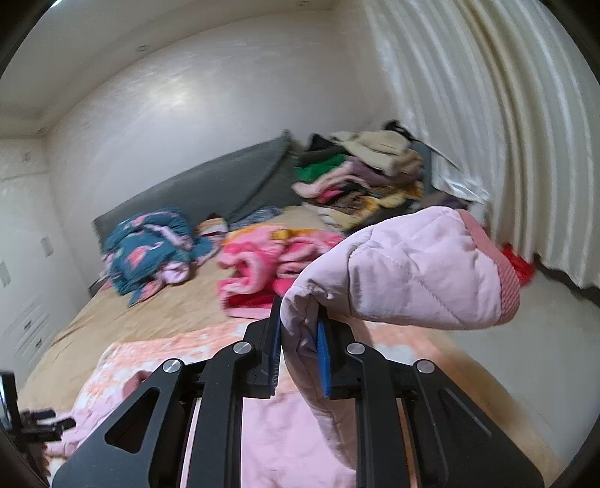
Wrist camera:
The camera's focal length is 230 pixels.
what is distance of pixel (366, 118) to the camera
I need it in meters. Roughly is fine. Maybe 1.99 meters.
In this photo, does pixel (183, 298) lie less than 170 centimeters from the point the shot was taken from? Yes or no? Yes.
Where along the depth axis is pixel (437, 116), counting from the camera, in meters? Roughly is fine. 1.13 meters.
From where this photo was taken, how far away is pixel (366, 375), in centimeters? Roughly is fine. I'd say 6 centimeters.
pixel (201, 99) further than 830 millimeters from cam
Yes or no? Yes.
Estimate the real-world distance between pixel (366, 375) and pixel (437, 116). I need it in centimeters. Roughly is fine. It comes to 166 centimeters.
